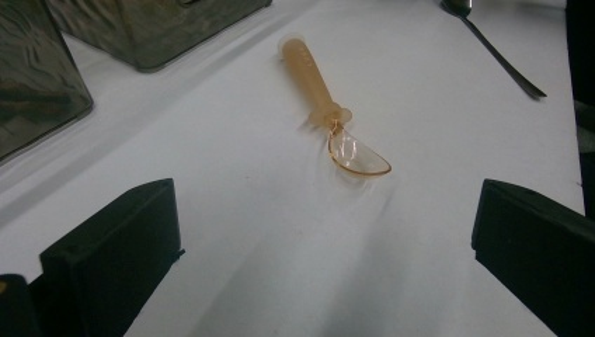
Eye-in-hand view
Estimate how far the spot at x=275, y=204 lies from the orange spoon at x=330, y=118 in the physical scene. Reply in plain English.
Straight-line distance, the orange spoon at x=330, y=118 to the spot at x=275, y=204: 6.5 cm.
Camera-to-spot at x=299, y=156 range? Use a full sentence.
The spot at x=299, y=156 sits 16.9 cm from the camera.
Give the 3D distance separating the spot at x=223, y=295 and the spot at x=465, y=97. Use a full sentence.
The actual distance between the spot at x=223, y=295 and the spot at x=465, y=97 is close to 21.1 cm.
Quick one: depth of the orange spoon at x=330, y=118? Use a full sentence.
The z-distance from the camera to the orange spoon at x=330, y=118 is 18.1 cm.
